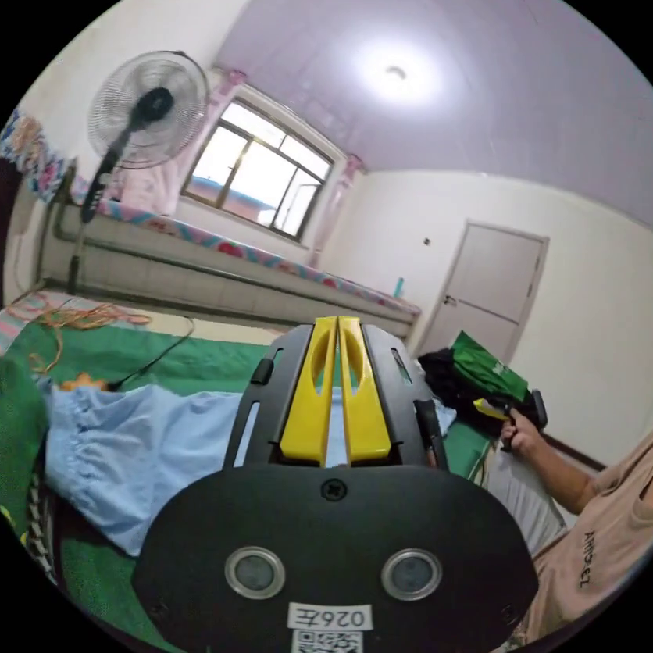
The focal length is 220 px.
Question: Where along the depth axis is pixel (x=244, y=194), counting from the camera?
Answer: 2.964 meters

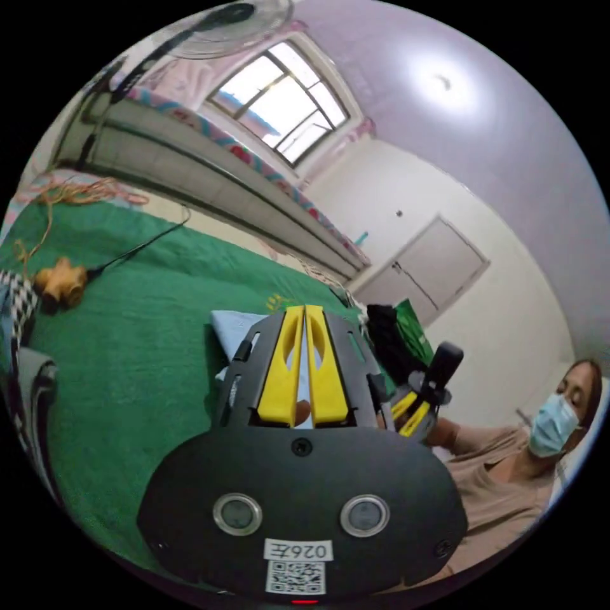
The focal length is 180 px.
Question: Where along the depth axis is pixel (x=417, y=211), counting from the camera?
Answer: 2.486 meters

